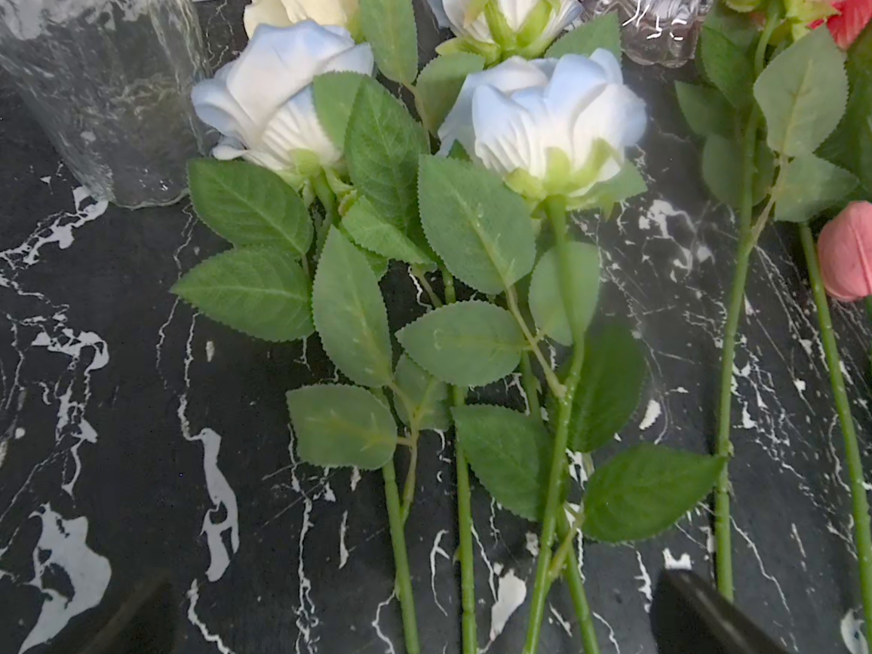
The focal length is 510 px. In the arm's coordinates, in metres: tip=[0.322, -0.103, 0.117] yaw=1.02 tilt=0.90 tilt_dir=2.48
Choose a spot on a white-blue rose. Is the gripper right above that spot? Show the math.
White-blue rose: at (547, 121)
Spot straight below the gripper: (379, 573)
Gap right in the image: about 0.056 m
Gap up in the image: about 0.150 m
Image right, in the arm's axes = (cos(yaw), sin(yaw)) = (cos(1.02), sin(1.02)) = (0.523, 0.852)
Image up, in the arm's axes = (-sin(yaw), cos(yaw)) = (-0.852, 0.523)
Move = gap right * image right + gap up * image up = 0.056 * (0.523, 0.852) + 0.150 * (-0.852, 0.523) = (-0.099, 0.126) m
New position = tip + move = (0.322, -0.103) + (-0.099, 0.126) = (0.223, 0.023) m
Length of the move = sqrt((-0.099)^2 + 0.126^2) = 0.160 m
Lined up (within 0.02 m)? 0.160 >= 0.02, so no
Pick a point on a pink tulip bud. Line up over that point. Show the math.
Pink tulip bud: at (864, 253)
Spot straight below the gripper: (379, 573)
Gap right in the image: about 0.226 m
Gap up in the image: about 0.129 m
Image right, in the arm's axes = (cos(yaw), sin(yaw)) = (cos(1.02), sin(1.02)) = (0.523, 0.852)
Image up, in the arm's axes = (-sin(yaw), cos(yaw)) = (-0.852, 0.523)
Move = gap right * image right + gap up * image up = 0.226 * (0.523, 0.852) + 0.129 * (-0.852, 0.523) = (0.008, 0.260) m
New position = tip + move = (0.322, -0.103) + (0.008, 0.260) = (0.330, 0.157) m
Length of the move = sqrt(0.008^2 + 0.260^2) = 0.260 m
Lined up already (within 0.02 m)? 0.260 >= 0.02, so no
